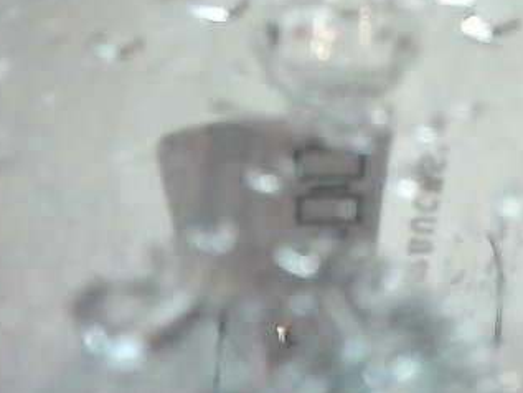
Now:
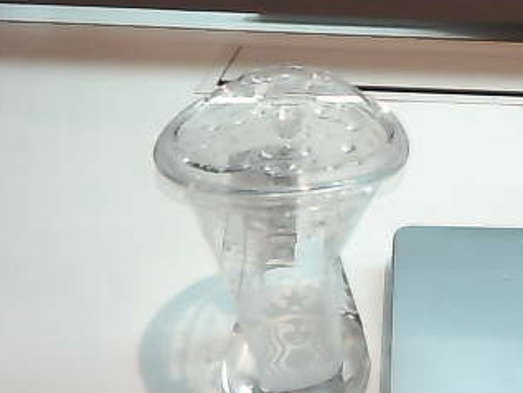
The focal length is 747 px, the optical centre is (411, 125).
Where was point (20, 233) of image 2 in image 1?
out of view
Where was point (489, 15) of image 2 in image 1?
out of view
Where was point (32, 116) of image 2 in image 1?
out of view
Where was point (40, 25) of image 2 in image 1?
out of view
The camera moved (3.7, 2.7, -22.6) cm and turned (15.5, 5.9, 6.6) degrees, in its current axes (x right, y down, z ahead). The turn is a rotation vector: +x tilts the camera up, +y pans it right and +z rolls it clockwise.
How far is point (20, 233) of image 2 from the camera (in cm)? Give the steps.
Match in image 1: out of view, so can't triangulate
Estimated depth ≈ 42.1 cm
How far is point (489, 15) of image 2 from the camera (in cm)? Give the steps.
Match in image 1: out of view, so can't triangulate
Estimated depth ≈ 73.0 cm
